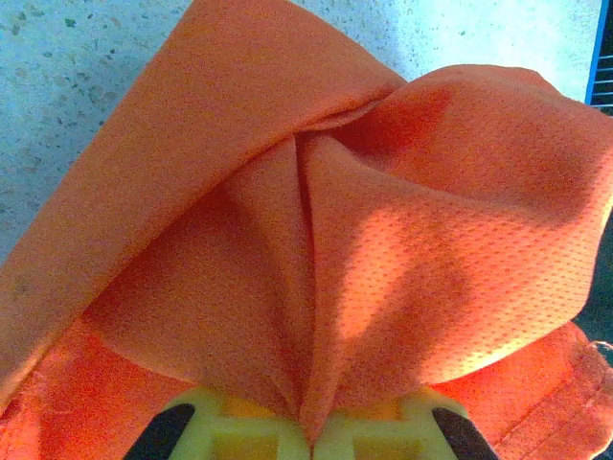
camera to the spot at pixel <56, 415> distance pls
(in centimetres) 9.6 centimetres.
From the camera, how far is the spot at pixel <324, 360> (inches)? 2.6 inches.
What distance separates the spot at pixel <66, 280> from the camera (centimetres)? 7.5 centimetres.
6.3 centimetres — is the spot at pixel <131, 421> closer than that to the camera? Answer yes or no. No.
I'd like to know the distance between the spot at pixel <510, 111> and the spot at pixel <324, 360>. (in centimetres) 6.4 centimetres.
